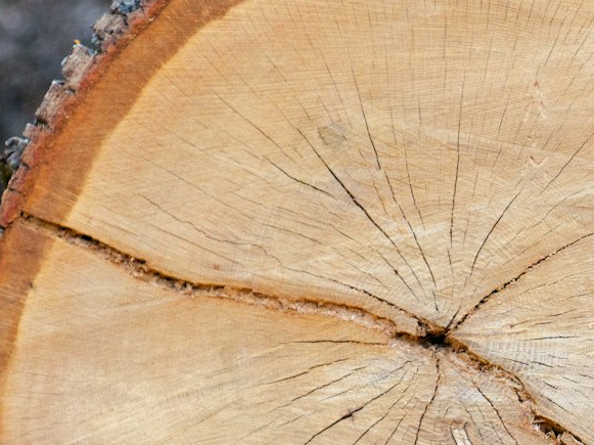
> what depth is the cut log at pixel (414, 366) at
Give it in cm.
~60.6 cm
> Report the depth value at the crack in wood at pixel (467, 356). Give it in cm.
~60.8 cm
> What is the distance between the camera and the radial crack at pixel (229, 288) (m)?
~0.607 m
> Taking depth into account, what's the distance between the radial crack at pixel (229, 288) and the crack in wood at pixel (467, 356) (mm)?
~98 mm
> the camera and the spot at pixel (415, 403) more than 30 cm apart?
yep
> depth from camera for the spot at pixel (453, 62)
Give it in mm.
~611 mm
